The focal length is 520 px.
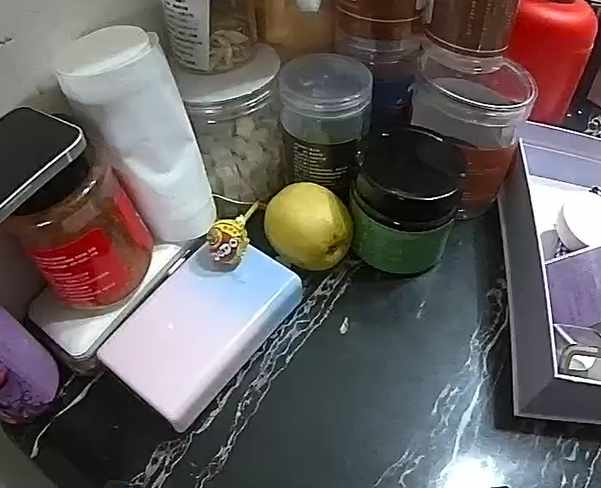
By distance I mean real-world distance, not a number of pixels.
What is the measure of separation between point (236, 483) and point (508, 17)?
0.33m

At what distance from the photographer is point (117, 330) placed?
29.5cm

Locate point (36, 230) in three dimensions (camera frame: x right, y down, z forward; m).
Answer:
(-0.134, -0.012, 0.243)

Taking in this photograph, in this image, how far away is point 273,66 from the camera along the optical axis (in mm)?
325

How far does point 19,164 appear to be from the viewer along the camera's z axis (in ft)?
0.70

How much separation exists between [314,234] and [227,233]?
0.174 ft

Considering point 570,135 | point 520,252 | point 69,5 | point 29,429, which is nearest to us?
point 69,5

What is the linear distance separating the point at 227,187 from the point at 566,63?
0.876 ft

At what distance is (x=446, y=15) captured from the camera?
30.1cm

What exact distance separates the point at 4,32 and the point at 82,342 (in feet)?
0.61

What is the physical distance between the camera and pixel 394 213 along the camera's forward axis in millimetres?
306

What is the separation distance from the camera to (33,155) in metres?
0.22

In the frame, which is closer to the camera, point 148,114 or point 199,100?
point 148,114

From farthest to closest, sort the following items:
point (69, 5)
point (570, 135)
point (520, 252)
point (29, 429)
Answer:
point (570, 135), point (520, 252), point (29, 429), point (69, 5)

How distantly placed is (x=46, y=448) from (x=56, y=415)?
0.074 feet

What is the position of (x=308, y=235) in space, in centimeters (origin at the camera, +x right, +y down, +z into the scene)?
(0.5, -0.5, 32.0)

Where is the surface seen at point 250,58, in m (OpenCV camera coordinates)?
(-0.032, -0.124, 0.329)

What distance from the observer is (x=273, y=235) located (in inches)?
13.08

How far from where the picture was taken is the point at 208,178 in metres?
0.33

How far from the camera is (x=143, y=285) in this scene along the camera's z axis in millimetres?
314

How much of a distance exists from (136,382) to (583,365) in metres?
0.26

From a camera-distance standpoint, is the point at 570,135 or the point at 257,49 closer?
the point at 257,49

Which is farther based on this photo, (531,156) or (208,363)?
(531,156)
